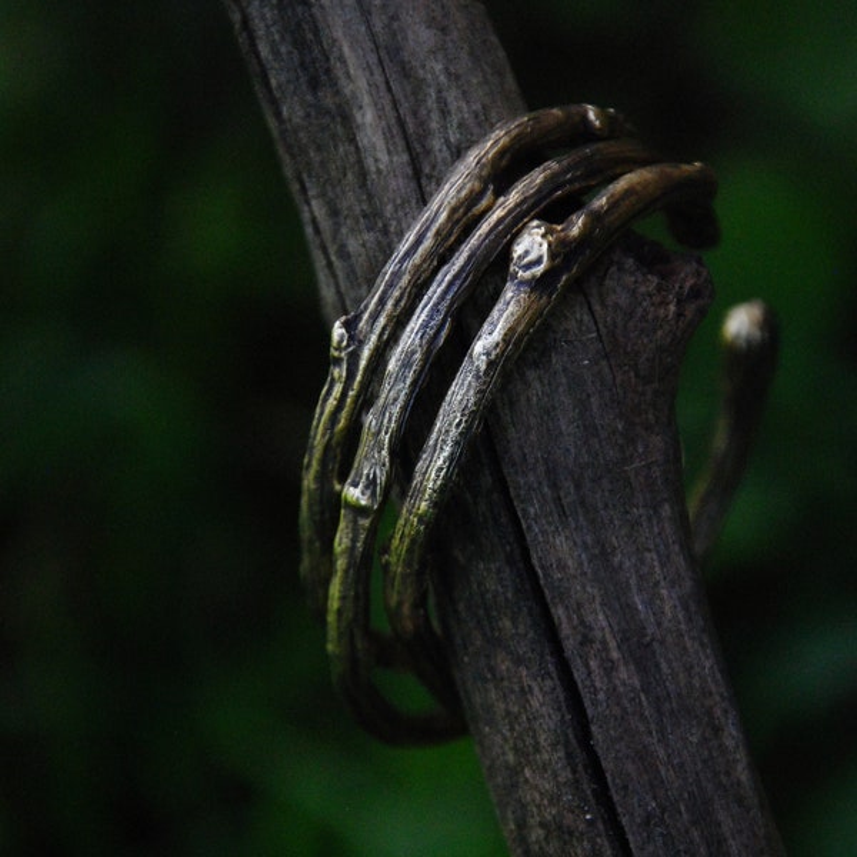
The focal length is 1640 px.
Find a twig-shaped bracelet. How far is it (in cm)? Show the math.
Location: (473, 384)
Edge pixels: (336, 684), (610, 114)
Apparent span = √((610 − 336)² + (684 − 114)²) = 632 px
Real span ≈ 5.6 cm
Depth = focal length × real span / apparent span = 1640 × 5.6 / 632 = 14.5 cm
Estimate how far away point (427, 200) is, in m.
0.147
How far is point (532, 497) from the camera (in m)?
0.146
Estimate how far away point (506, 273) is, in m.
0.145
